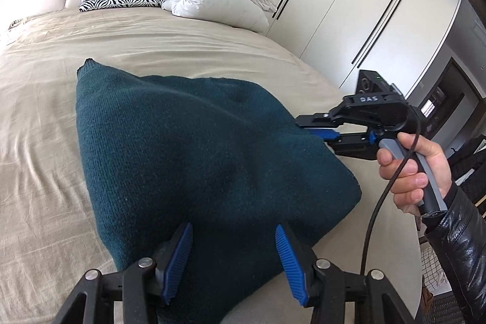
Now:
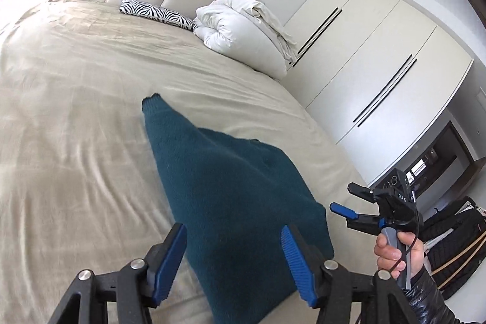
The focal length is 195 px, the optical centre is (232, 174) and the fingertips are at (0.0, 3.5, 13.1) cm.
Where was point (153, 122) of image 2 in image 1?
[78, 85]
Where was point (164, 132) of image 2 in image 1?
[85, 89]
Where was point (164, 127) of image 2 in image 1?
[87, 84]
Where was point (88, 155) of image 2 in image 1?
[23, 145]
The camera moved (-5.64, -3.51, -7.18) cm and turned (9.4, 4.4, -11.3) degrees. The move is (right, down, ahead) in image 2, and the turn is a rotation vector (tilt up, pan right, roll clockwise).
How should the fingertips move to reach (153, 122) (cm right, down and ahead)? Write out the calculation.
In image 1: (78, 85)
Lens distortion: too large to triangulate
Depth by eye ≈ 23.3 cm
Right of the camera ≈ -10.4 cm
Down from the camera ≈ -6.9 cm
From the fingertips = (right, down, depth) − fingertips = (-10.4, -6.9, 23.3) − (0.0, 3.5, 13.1) = (-10.4, -10.4, 10.2) cm
Between the fingers? no
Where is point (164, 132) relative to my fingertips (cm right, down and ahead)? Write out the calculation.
In image 1: (85, 89)
Lens distortion: too large to triangulate
Depth by eye ≈ 22.4 cm
Right of the camera ≈ -8.4 cm
Down from the camera ≈ -5.2 cm
From the fingertips = (right, down, depth) − fingertips = (-8.4, -5.2, 22.4) − (0.0, 3.5, 13.1) = (-8.4, -8.7, 9.3) cm
Between the fingers? no
